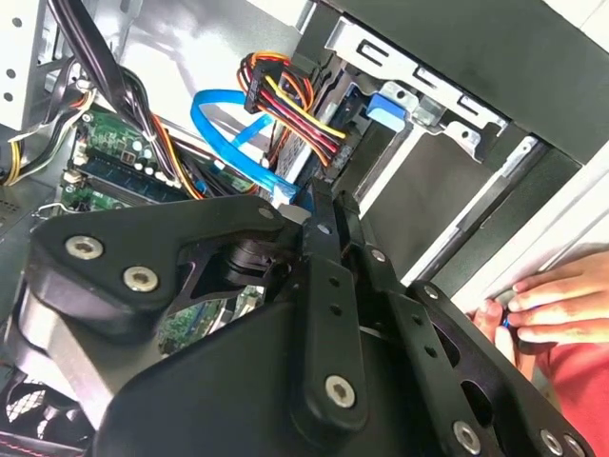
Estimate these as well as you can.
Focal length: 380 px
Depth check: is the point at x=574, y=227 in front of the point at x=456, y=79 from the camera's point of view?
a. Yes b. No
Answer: b
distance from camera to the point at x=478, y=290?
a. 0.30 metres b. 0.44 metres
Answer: b
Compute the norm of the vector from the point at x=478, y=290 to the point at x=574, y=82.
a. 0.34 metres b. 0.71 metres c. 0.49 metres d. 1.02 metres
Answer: a
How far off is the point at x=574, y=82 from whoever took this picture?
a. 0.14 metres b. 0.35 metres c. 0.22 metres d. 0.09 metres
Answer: a
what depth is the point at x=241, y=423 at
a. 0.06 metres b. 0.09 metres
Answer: a
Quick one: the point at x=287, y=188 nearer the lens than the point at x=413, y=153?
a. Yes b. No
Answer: a
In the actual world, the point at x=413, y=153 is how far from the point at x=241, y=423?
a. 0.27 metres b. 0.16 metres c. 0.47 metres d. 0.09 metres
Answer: a
